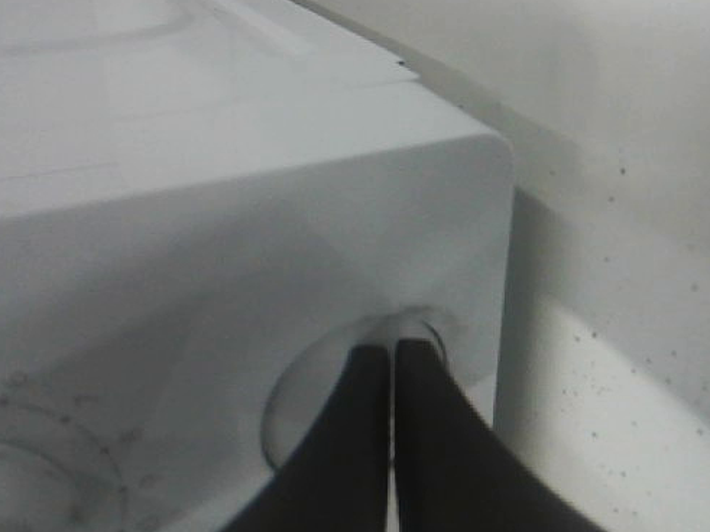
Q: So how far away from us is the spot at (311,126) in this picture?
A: The depth is 11.3 cm.
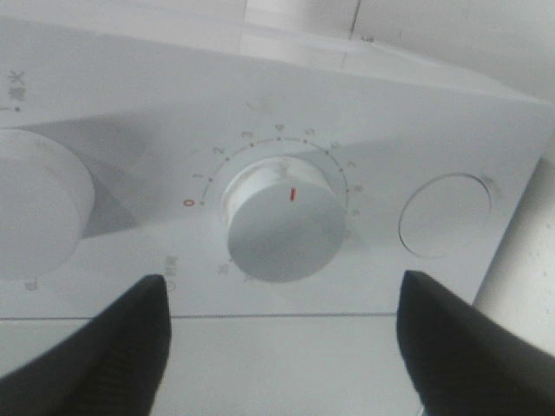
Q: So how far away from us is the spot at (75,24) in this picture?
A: The depth is 10.6 cm.
